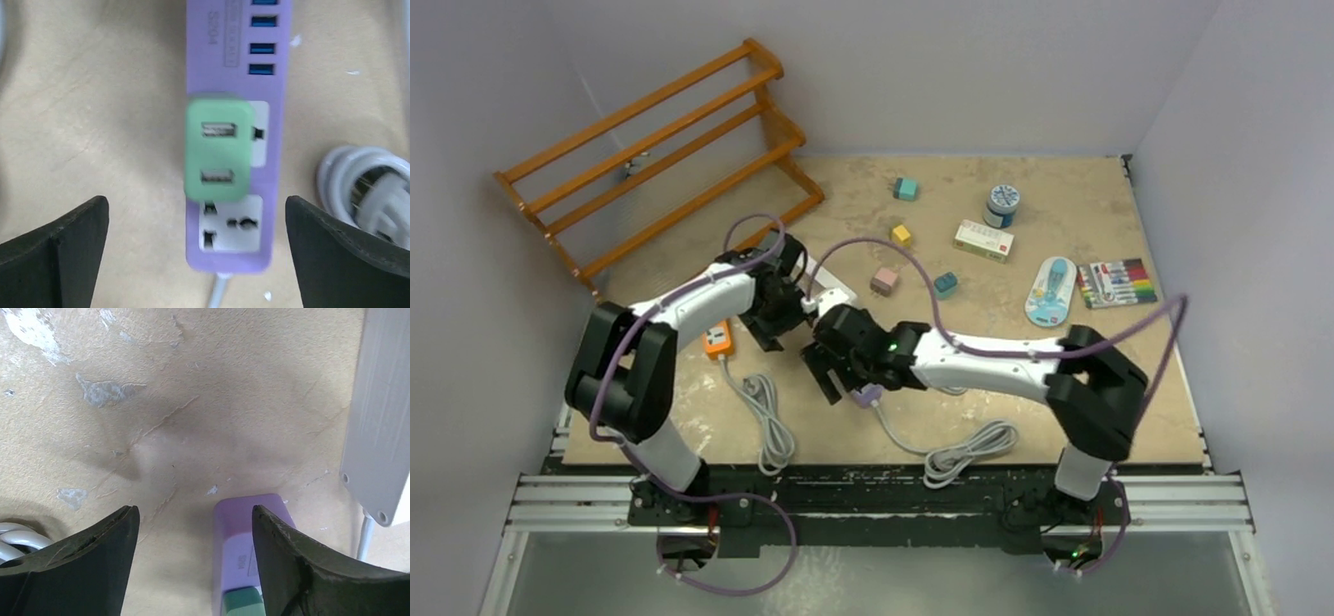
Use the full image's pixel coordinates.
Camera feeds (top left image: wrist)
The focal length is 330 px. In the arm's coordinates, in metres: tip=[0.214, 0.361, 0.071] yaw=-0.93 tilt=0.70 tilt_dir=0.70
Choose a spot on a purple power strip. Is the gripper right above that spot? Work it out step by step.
Purple power strip: pixel (229, 65)
Where the gripper would land: (197, 201)
Error right in the picture ≈ 0.015 m
Error up in the picture ≈ 0.061 m
Picture right, in the arm's axes = (cos(yaw), sin(yaw)) = (cos(-0.93), sin(-0.93)) = (0.598, -0.802)
Picture up, in the arm's axes = (-sin(yaw), cos(yaw)) = (0.802, 0.598)
Move = error right · picture right + error up · picture up = 0.015 · (0.598, -0.802) + 0.061 · (0.802, 0.598) = (0.058, 0.024) m
New position = tip + move = (0.214, 0.361) + (0.058, 0.024) = (0.272, 0.385) m
Distance to move = √(0.058² + 0.024²) = 0.063 m
Lined up (within 0.02 m)? 0.063 ≥ 0.02, so no
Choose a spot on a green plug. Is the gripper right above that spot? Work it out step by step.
Green plug: pixel (219, 148)
Where the gripper would land: (197, 201)
Error right in the picture ≈ 0.010 m
Error up in the picture ≈ 0.026 m
Picture right, in the arm's axes = (cos(yaw), sin(yaw)) = (cos(-0.93), sin(-0.93)) = (0.598, -0.802)
Picture up, in the arm's axes = (-sin(yaw), cos(yaw)) = (0.802, 0.598)
Move = error right · picture right + error up · picture up = 0.010 · (0.598, -0.802) + 0.026 · (0.802, 0.598) = (0.027, 0.008) m
New position = tip + move = (0.214, 0.361) + (0.027, 0.008) = (0.241, 0.369) m
Distance to move = √(0.027² + 0.008²) = 0.028 m
Lined up (within 0.02 m)? 0.028 ≥ 0.02, so no
